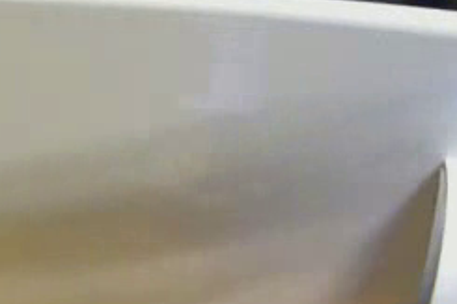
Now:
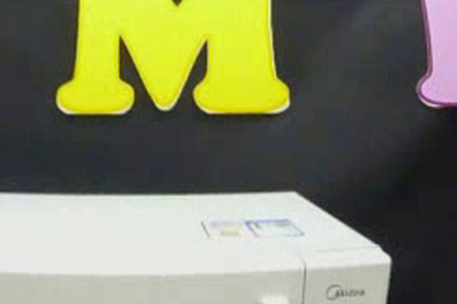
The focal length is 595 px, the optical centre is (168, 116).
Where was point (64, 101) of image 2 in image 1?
out of view
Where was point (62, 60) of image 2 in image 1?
out of view
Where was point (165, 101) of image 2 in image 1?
out of view
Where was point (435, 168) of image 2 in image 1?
hidden
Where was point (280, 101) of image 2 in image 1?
out of view
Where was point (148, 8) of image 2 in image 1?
out of view
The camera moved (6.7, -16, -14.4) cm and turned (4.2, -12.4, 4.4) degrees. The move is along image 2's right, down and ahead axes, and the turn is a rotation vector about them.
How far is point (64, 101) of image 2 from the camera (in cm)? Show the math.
Match in image 1: out of view, so can't triangulate
Depth by eye ≈ 84.9 cm
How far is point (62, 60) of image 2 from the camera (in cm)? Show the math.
Match in image 1: out of view, so can't triangulate
Depth by eye ≈ 85.2 cm
